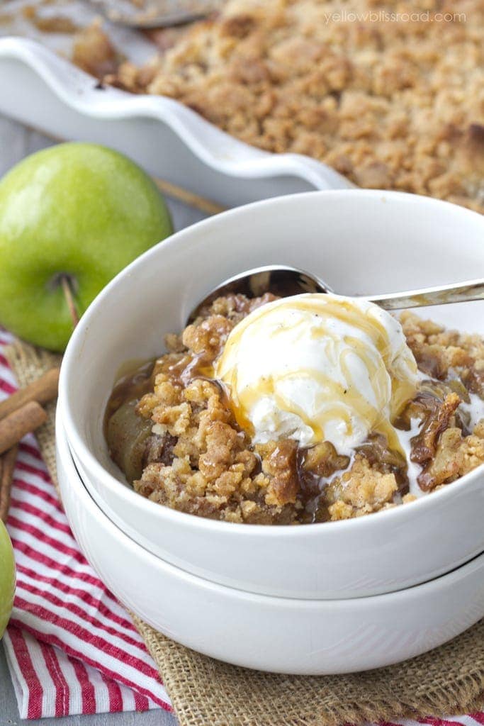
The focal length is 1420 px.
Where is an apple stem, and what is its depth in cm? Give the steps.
Pixel: (69, 298)
Edge pixels: (63, 274), (74, 327)
Apparent span = sqrt((74 - 63)**2 + (327 - 274)**2) = 54 px
Real span ~ 1.9 cm
Depth = focal length * real span / apparent span = 1420 * 1.9 / 54 = 50.0 cm
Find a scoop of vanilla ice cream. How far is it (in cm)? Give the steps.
Pixel: (318, 370)
Edge pixels: (216, 369), (417, 373)
Apparent span = sqrt((417 - 216)**2 + (373 - 369)**2) = 201 px
Real span ~ 5.6 cm
Depth = focal length * real span / apparent span = 1420 * 5.6 / 201 = 39.6 cm
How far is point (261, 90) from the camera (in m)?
0.58
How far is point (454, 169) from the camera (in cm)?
54.9
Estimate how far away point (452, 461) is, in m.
0.38
